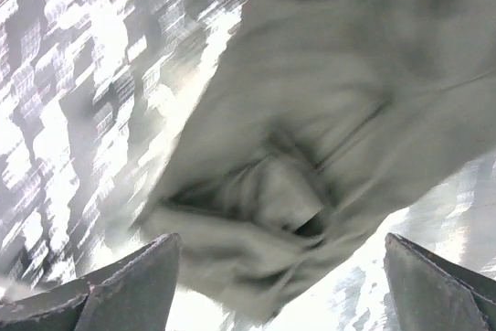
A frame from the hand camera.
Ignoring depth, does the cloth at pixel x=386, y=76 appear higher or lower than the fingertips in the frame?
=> higher
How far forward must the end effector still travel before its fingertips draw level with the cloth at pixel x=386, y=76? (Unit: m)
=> 0.168 meters
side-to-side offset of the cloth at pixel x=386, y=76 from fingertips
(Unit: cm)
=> 8.3 centimeters to the right
